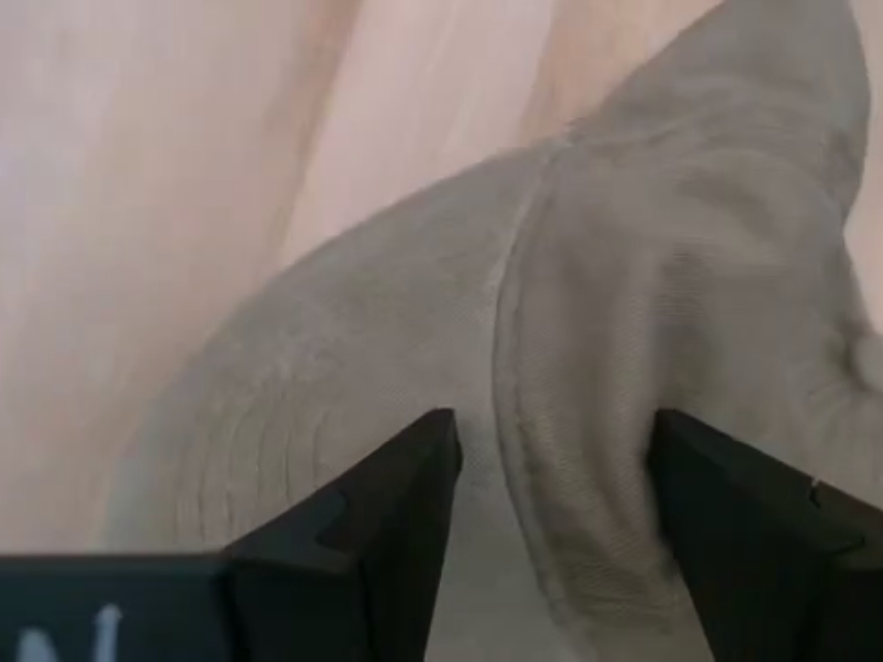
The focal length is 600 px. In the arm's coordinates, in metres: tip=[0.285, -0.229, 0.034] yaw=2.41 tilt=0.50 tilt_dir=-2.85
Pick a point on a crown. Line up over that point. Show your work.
Crown: at (550, 458)
Going straight down, the gripper lands at: (550, 438)
Gap right in the picture ≈ 0.000 m
Gap up in the picture ≈ -0.004 m
Picture right, in the arm's axes = (cos(yaw), sin(yaw)) = (cos(2.41), sin(2.41)) = (-0.744, 0.668)
Picture up, in the arm's axes = (-sin(yaw), cos(yaw)) = (-0.668, -0.744)
Move = gap right · picture right + gap up · picture up = 0.000 · (-0.744, 0.668) + (-0.004) · (-0.668, -0.744) = (0.003, 0.003) m
New position = tip + move = (0.285, -0.229) + (0.003, 0.003) = (0.288, -0.226) m
Distance to move = √(0.003² + 0.003²) = 0.004 m
Lined up before moving (within 0.02 m)? 0.004 < 0.02, so yes
